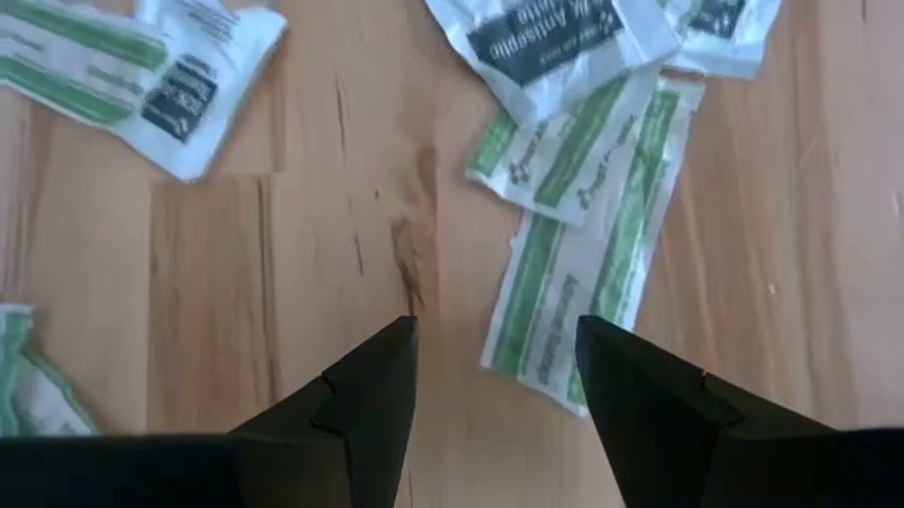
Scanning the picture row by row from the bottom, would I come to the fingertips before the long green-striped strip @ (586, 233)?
yes
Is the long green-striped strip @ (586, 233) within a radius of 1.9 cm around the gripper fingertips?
no
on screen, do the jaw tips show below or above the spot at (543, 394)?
above
